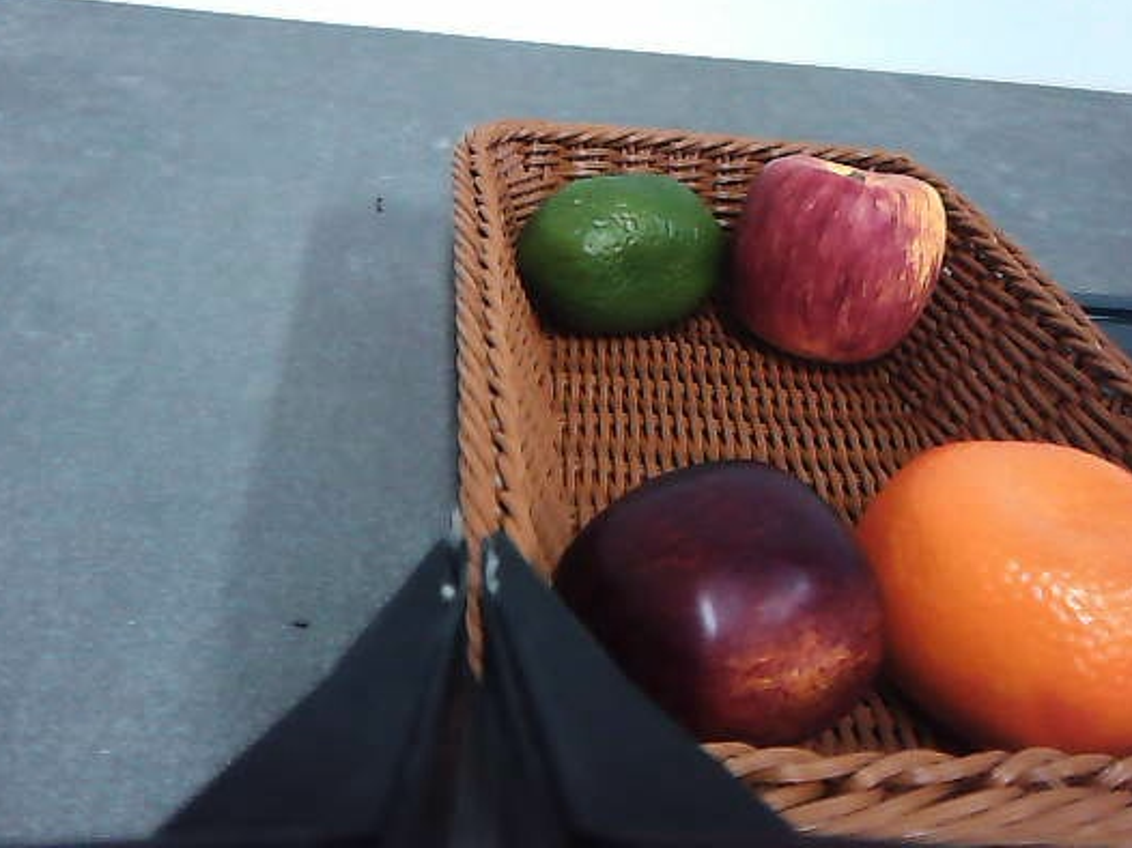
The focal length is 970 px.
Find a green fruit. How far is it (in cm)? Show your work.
Position in the image: (618, 255)
Opposite edges: (619, 175), (619, 332)
Size in pixels = 332 - 175 = 157 px
True size ≈ 5.7 cm
Depth = focal length · true size / size in pixels = 970 · 5.7 / 157 = 35.2 cm
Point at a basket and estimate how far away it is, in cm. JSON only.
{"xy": [571, 418], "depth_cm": 32.3}
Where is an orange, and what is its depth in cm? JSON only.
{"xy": [1001, 545], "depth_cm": 21.1}
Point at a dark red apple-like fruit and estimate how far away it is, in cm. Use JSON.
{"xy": [719, 580], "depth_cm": 19.3}
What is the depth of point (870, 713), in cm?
23.6
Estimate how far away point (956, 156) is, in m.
0.60
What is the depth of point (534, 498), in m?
0.24
